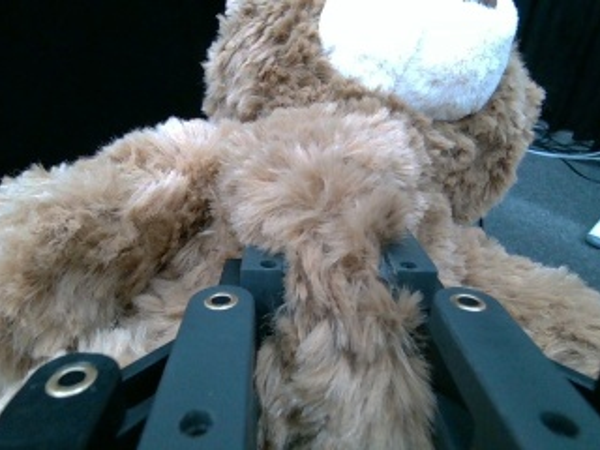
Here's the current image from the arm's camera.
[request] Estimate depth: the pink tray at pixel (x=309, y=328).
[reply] No pink tray in view, so I can't say.
[request] Find the fur. Give the pixel, then the depth in centimetres.
[reply] (x=332, y=310), 7.7 cm
